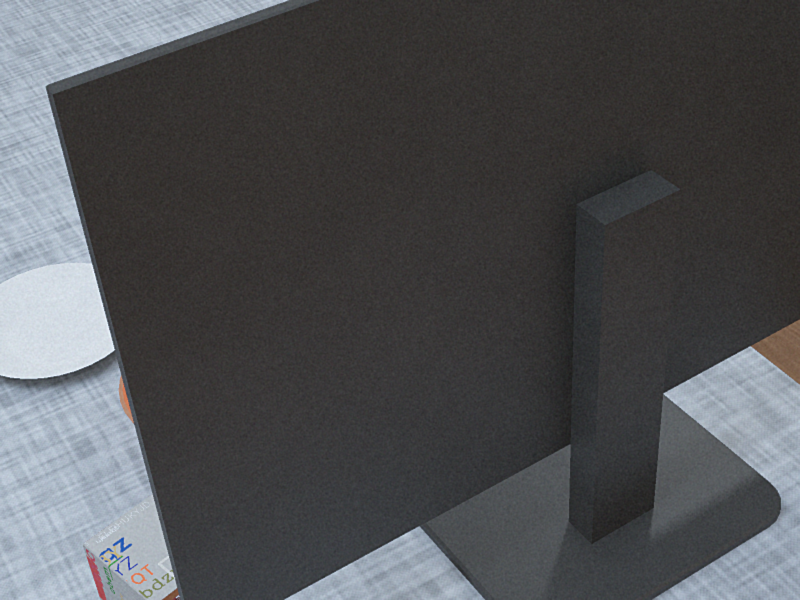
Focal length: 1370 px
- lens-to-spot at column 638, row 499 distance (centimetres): 93.1
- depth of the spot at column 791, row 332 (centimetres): 223.2
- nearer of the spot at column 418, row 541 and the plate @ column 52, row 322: spot at column 418, row 541
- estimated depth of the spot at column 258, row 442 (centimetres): 73.0
